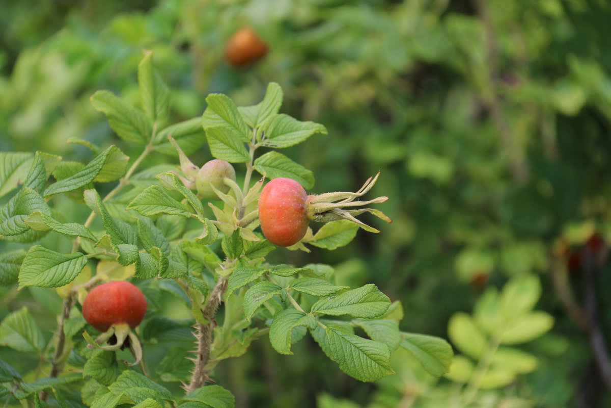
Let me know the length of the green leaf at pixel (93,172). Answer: 3.1 cm end to end.
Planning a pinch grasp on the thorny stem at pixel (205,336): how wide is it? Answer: Around 0.6 cm, I'd say.
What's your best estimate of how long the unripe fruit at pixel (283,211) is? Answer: I'd guess 2.2 cm.
